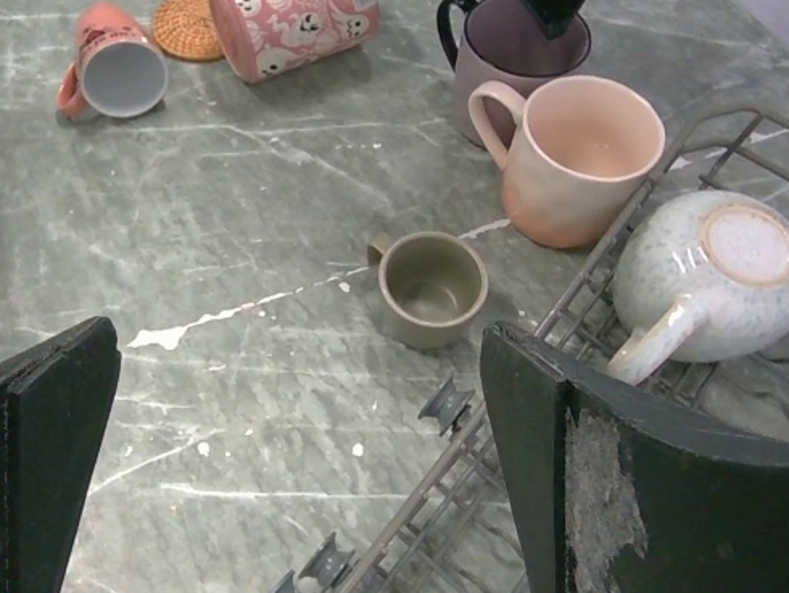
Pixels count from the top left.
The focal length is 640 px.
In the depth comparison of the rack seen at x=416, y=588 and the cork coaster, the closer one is the rack.
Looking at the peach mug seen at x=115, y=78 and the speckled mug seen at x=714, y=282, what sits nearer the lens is the speckled mug.
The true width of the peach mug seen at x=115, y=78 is 7.2 centimeters.
